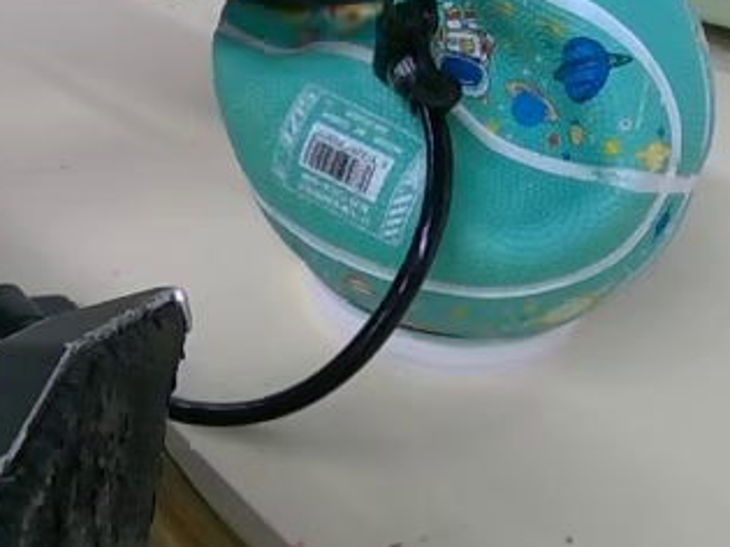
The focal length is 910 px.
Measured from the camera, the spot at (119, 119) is 18.0 in away.
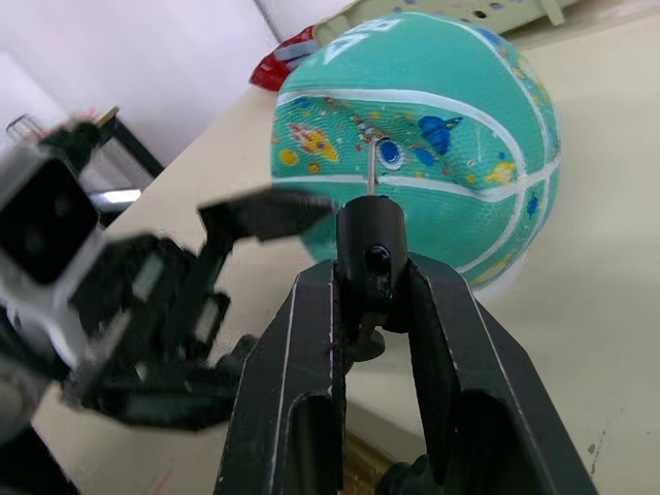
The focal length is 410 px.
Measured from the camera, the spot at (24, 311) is 6.3 in away.
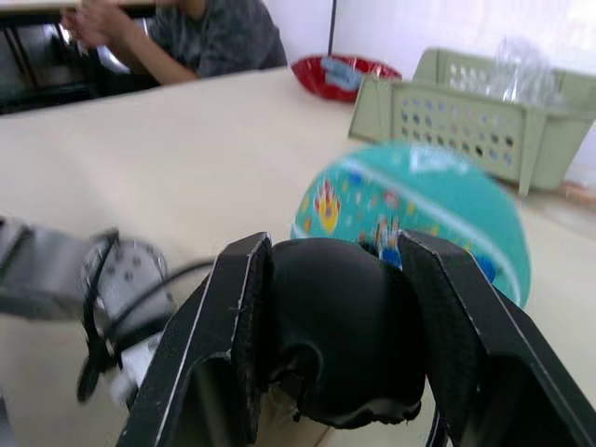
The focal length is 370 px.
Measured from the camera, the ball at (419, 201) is 9.0 in away.
